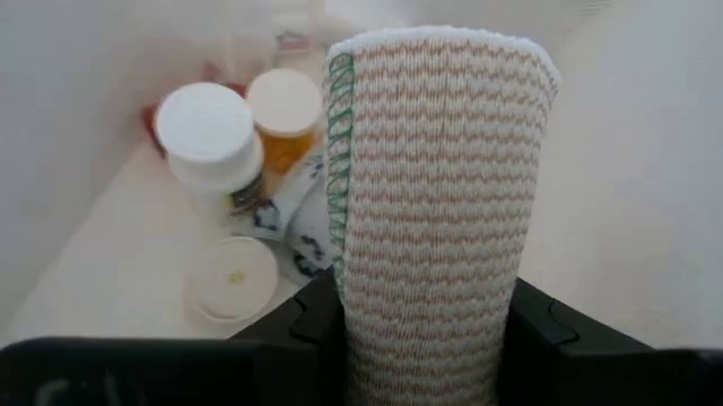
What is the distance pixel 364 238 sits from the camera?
6.6 cm

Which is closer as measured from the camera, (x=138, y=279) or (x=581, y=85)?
(x=138, y=279)

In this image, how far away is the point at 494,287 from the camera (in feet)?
0.220

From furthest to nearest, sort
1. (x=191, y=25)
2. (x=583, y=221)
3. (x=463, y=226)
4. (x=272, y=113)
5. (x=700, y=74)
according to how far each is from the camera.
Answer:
(x=700, y=74)
(x=583, y=221)
(x=191, y=25)
(x=272, y=113)
(x=463, y=226)

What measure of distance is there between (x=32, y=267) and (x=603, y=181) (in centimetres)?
43.3

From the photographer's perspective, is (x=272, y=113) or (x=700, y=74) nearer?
(x=272, y=113)

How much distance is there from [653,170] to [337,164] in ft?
1.359

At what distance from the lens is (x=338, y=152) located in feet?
0.224

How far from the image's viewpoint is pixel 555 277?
0.958ft

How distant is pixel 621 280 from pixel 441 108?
33.2 cm

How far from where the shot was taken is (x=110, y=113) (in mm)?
228

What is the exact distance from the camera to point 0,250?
185 millimetres

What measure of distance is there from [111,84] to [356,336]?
0.245 metres

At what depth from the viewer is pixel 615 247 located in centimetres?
31.8

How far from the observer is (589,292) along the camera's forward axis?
296 millimetres

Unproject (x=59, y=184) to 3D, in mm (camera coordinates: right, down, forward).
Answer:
(-175, -13, 207)

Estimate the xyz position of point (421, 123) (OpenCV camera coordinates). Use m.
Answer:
(0.010, -0.014, 0.061)

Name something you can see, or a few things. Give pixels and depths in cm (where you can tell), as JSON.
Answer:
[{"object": "flat round white lid", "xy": [232, 276]}, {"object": "beige woven bandage roll", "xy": [435, 193], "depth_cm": 6.3}, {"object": "white-capped bottle", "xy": [208, 133], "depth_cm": 15.8}, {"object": "printed packet", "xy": [296, 217]}, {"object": "orange bottle", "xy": [286, 107], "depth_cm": 19.8}]
